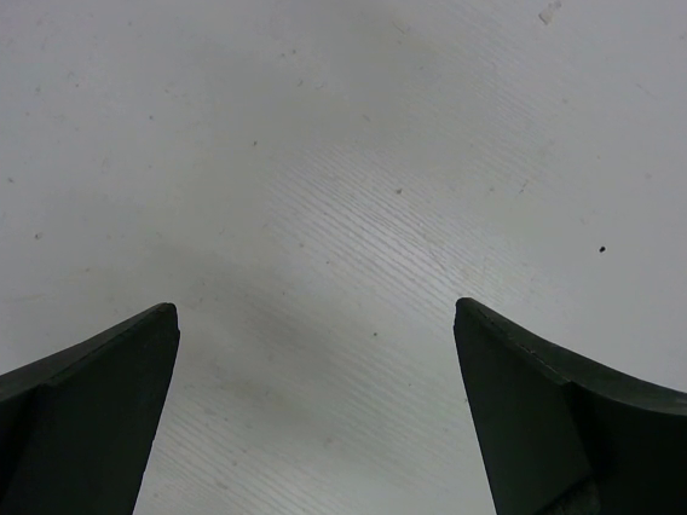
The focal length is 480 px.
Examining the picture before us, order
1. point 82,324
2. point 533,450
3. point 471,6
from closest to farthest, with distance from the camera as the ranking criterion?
point 533,450
point 82,324
point 471,6

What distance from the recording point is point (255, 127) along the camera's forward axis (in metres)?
0.27

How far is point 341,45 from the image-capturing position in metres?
0.28

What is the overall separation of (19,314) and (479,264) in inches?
10.27

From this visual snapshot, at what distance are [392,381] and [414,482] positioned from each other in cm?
6.0

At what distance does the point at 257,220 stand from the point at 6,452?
207 millimetres

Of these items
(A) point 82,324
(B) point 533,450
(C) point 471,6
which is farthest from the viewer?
(C) point 471,6

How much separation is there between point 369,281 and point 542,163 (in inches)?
5.00

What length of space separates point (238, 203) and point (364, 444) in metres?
0.15

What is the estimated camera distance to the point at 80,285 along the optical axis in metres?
0.26

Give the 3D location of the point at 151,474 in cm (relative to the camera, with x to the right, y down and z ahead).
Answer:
(-10.6, 12.0, 26.2)

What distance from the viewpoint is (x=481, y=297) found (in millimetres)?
283

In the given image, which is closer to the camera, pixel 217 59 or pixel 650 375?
pixel 217 59

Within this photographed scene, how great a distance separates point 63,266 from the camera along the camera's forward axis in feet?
0.85

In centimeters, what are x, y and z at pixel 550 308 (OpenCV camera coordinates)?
(12.3, 3.1, 28.7)

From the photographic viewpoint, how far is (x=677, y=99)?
300mm

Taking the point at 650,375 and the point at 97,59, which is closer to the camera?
the point at 97,59

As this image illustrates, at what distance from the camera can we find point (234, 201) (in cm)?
27.0

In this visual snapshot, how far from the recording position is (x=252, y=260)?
270 mm

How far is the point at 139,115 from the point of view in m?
0.27

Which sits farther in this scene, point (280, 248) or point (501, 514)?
point (280, 248)

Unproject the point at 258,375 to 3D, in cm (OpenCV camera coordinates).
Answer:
(-4.8, 6.6, 26.9)

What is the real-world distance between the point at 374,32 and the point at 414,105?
0.05 metres
